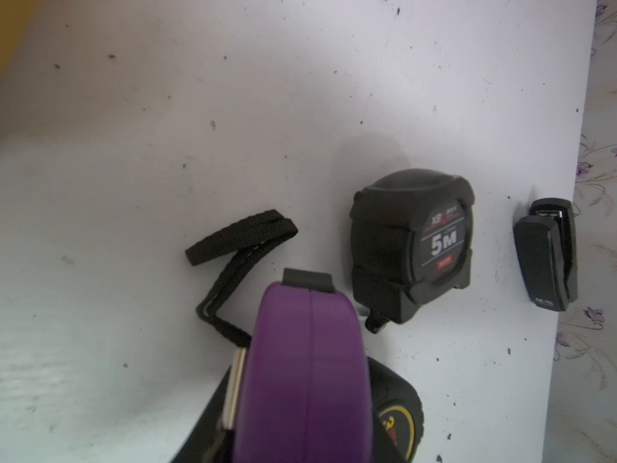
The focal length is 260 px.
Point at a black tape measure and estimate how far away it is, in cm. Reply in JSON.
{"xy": [410, 214], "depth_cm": 11.3}
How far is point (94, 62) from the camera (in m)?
0.091
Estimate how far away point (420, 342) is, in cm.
19.0
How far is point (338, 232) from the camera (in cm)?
14.7
